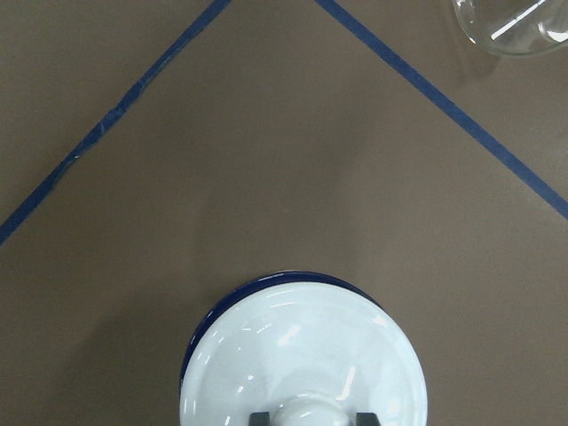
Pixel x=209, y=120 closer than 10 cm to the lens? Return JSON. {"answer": false}
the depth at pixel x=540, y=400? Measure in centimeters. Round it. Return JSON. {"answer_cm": 28}
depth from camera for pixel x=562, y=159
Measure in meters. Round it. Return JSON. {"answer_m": 0.29}
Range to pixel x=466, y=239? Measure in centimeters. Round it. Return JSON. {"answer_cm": 29}
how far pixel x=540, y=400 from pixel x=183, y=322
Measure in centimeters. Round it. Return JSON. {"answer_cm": 25}
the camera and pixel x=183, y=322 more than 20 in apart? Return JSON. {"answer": false}
